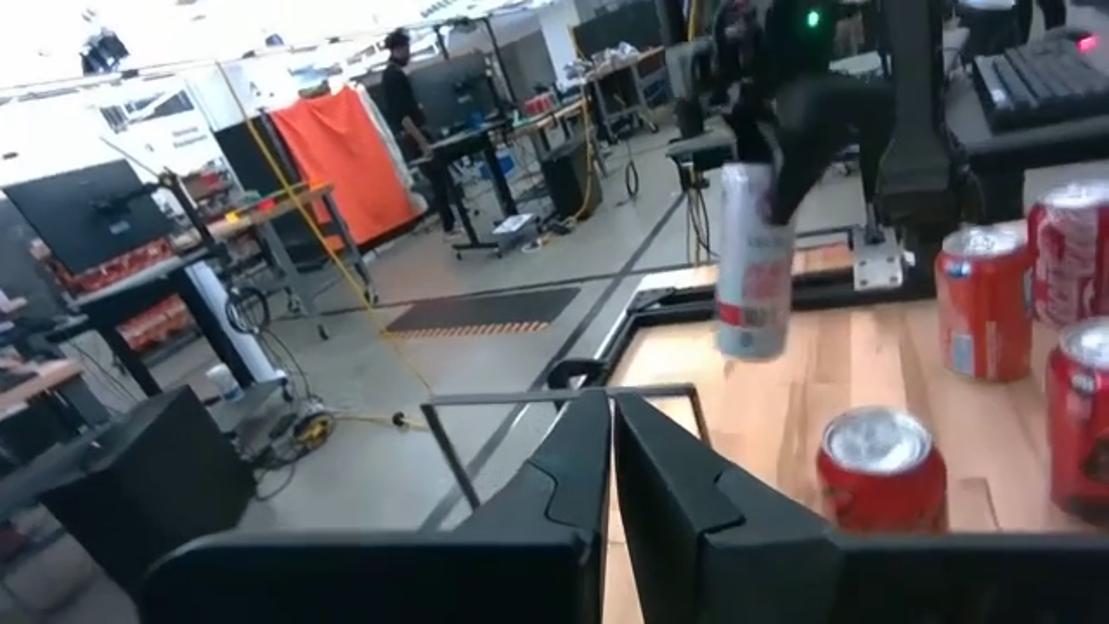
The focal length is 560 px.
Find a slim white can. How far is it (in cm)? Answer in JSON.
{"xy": [754, 260], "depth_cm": 42.9}
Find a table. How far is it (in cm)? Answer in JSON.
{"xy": [763, 408], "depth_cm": 55.6}
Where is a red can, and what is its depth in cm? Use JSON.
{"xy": [884, 467], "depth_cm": 29.2}
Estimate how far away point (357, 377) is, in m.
3.345
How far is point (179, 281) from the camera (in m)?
3.076
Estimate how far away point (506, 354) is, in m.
2.959
